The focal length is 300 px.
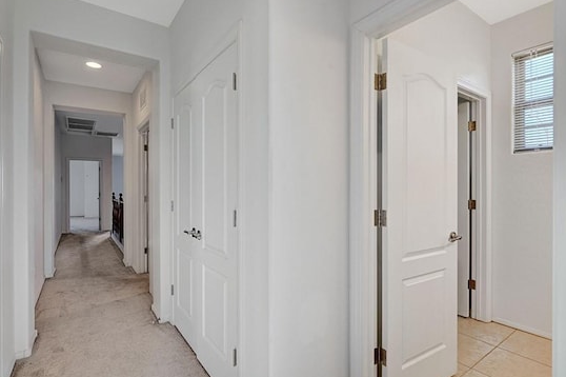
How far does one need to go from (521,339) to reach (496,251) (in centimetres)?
75

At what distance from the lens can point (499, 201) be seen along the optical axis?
295cm

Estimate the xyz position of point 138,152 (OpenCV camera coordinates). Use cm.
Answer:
(-210, -53, 426)

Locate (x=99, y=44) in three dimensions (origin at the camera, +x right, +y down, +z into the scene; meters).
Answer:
(-1.52, -1.19, 2.42)

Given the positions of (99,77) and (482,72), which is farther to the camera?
(99,77)

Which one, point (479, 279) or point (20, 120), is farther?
point (479, 279)

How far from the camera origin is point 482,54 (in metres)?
2.84

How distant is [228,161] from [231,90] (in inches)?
15.9

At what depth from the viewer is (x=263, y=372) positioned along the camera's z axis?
1417 mm

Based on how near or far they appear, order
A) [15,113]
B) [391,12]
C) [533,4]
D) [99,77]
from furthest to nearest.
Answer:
[99,77] > [533,4] > [15,113] > [391,12]

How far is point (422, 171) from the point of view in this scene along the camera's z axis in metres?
1.85

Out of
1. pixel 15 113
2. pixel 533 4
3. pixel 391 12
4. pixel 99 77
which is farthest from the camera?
pixel 99 77

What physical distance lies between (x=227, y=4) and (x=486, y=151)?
8.62 ft

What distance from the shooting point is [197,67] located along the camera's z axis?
2111 millimetres

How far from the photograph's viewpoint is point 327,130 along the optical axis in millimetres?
1579

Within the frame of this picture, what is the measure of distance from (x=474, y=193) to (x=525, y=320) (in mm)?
1181

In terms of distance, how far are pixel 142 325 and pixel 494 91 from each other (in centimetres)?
390

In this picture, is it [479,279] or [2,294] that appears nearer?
[2,294]

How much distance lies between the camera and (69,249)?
5801 mm

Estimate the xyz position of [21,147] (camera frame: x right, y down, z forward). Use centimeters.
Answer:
(-194, -30, 213)

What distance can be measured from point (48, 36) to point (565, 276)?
3309 millimetres

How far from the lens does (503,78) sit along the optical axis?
288 cm

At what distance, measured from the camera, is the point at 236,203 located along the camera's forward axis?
5.48 feet
